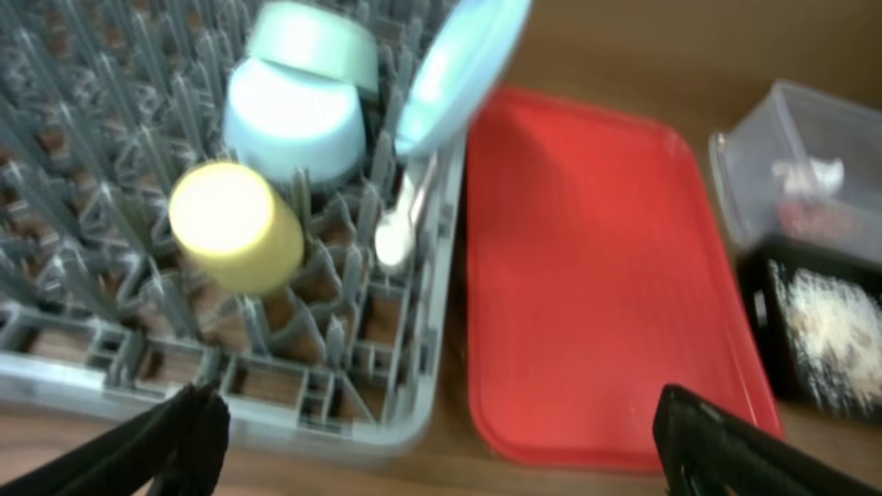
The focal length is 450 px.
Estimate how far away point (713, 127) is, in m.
0.627
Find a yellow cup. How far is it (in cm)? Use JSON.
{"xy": [237, 229], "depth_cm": 25.1}
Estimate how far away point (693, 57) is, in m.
0.701
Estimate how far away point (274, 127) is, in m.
0.325
